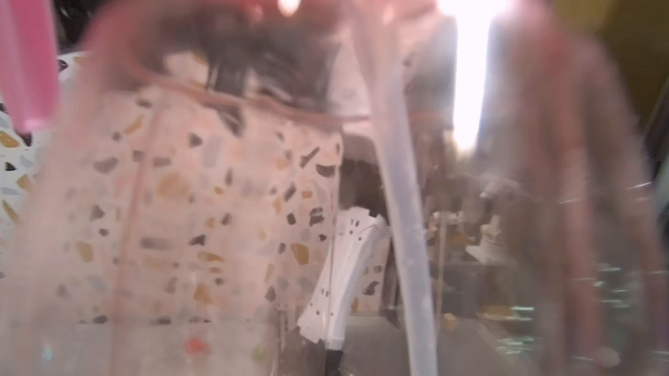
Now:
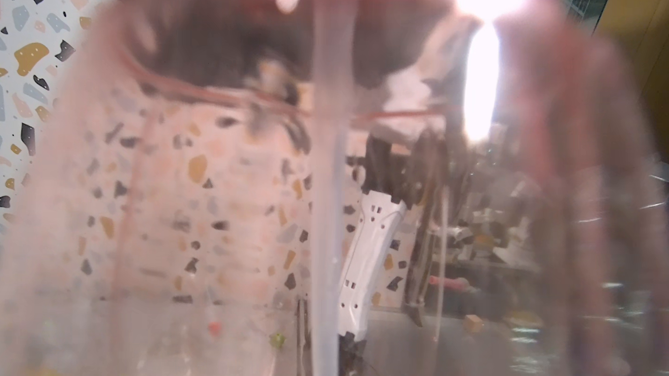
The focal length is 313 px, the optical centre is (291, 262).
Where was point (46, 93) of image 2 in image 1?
[7, 117]
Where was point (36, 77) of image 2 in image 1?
out of view
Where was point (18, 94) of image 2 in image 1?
out of view
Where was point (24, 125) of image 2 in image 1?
out of view
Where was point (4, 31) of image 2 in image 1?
out of view
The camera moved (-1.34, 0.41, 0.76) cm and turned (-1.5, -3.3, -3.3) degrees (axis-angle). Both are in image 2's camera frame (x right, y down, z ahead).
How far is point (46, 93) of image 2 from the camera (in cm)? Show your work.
Same point in image 1: (7, 117)
Lens distortion: small, but non-square pixels can throw off triangulation
Estimated depth ≈ 60.9 cm
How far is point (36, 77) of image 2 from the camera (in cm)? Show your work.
Same point in image 1: out of view, so can't triangulate
Estimated depth ≈ 59.7 cm
